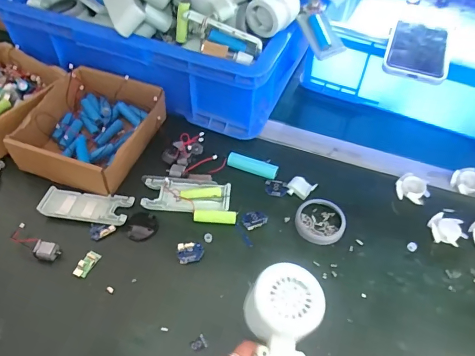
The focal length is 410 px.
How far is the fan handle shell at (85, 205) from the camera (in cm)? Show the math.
Endpoints: (38, 204), (127, 217)
Physical size ≈ 10.8 cm
Size in the image = √((127 − 38)² + (217 − 204)²) = 90 px
Depth = focal length × physical size ÷ size in the image = 410 × 10.8 ÷ 90 = 49.2 cm
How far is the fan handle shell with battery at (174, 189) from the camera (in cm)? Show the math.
Endpoints: (140, 199), (229, 206)
Physical size ≈ 10.7 cm
Size in the image = √((229 − 140)² + (206 − 199)²) = 89 px
Depth = focal length × physical size ÷ size in the image = 410 × 10.7 ÷ 89 = 49.3 cm
